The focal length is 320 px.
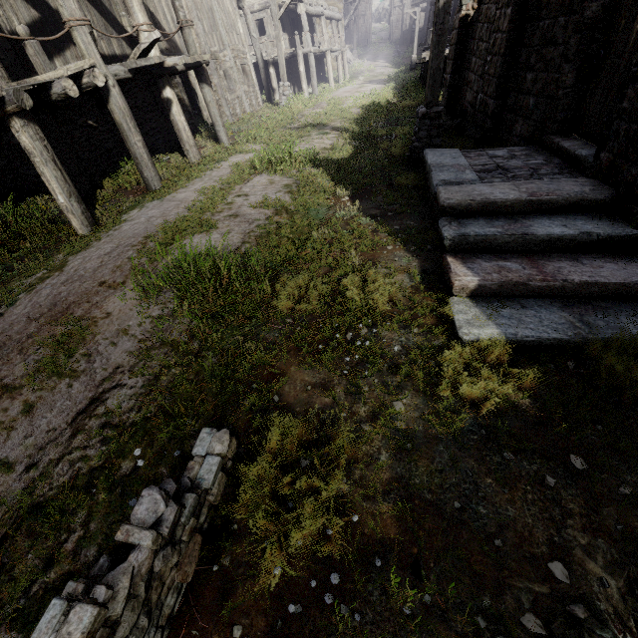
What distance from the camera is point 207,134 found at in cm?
1338

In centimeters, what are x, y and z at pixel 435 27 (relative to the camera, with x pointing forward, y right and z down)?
(672, 245, -614)

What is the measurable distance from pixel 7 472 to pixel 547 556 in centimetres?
448

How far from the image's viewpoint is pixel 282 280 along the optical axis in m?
4.75

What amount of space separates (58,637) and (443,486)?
251cm

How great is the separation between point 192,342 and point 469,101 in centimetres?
1269

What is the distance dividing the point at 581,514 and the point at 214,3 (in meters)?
21.8

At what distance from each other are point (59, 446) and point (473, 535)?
3.68 metres

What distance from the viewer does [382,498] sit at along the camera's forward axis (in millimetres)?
2619

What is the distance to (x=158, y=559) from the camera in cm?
199

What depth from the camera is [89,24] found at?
6.75 metres

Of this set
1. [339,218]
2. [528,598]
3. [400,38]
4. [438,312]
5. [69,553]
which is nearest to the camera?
[528,598]

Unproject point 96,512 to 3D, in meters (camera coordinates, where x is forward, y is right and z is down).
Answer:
(2.61, -1.82, 1.58)

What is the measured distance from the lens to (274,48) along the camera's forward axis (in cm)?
2298

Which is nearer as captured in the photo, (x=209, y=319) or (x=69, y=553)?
(x=69, y=553)

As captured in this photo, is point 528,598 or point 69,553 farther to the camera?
point 69,553

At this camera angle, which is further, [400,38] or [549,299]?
[400,38]

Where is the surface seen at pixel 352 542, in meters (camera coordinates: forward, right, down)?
(2.40, 0.25, 1.68)

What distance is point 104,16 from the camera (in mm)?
9570

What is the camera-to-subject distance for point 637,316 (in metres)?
3.63

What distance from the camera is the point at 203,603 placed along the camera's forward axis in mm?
2250

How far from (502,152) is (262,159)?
574 cm

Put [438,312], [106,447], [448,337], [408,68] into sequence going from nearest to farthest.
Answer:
[106,447] → [448,337] → [438,312] → [408,68]
